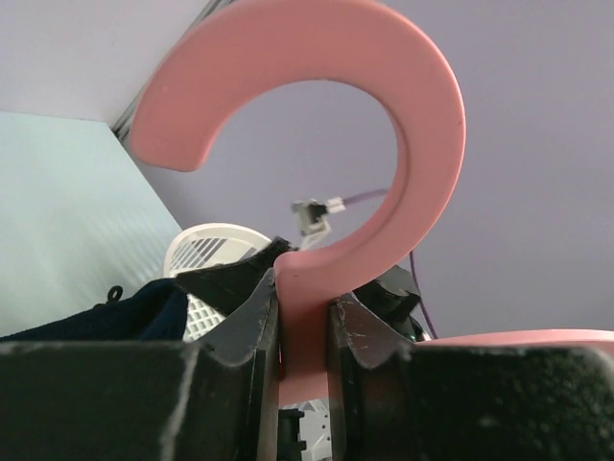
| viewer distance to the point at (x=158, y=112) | 80 millimeters |
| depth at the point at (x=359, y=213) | 808 millimeters |
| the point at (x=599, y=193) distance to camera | 648 millimeters |
